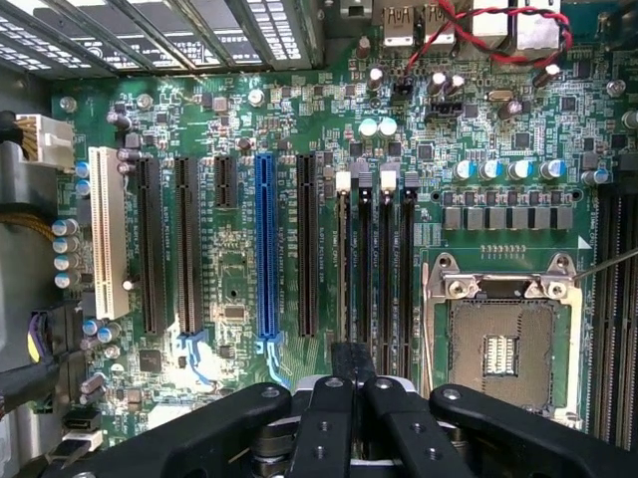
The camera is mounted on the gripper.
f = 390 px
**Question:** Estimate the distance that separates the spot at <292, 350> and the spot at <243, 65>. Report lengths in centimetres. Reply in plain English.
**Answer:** The real-world distance between the spot at <292, 350> and the spot at <243, 65> is approximately 14.4 cm.

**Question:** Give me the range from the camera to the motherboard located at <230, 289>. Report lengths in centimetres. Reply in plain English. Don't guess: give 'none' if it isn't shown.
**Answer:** Relative to the camera, the motherboard located at <230, 289> sits at a depth of 20.3 cm.

